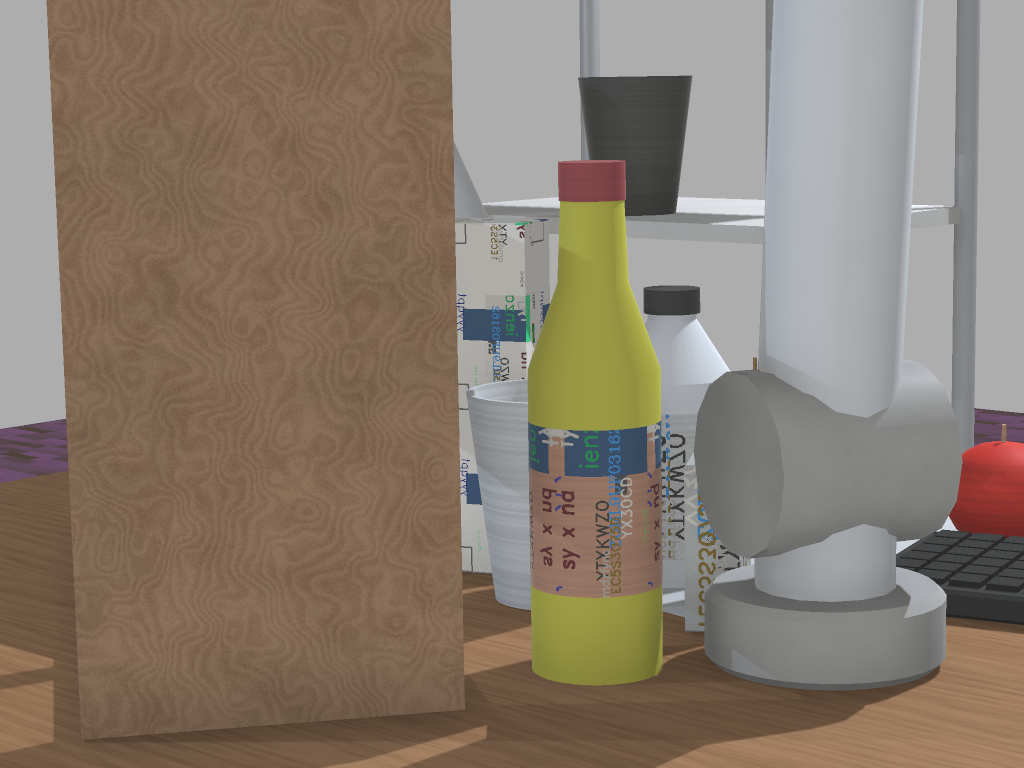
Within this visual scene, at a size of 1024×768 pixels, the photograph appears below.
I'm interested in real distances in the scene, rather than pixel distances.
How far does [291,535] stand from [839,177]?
0.909 ft

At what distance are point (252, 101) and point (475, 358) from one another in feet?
1.031

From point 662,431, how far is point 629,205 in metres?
0.229

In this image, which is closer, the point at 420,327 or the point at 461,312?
the point at 420,327

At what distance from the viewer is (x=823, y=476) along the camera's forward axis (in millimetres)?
916

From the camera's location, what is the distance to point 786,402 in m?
0.921

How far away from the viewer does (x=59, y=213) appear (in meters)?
0.845

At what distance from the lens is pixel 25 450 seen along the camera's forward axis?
582.5 centimetres

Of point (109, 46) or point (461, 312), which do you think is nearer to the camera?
point (109, 46)

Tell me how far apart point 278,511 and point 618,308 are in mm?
176

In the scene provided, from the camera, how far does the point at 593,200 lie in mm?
929

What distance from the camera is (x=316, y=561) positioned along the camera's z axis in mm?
886

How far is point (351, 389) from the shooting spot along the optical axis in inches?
34.60

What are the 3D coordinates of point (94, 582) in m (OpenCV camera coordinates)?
(-0.171, 0.081, 0.868)

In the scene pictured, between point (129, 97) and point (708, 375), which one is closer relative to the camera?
point (129, 97)

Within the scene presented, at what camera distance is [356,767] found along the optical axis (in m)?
0.838

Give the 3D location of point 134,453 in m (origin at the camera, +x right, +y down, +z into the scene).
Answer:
(-0.154, 0.028, 0.864)

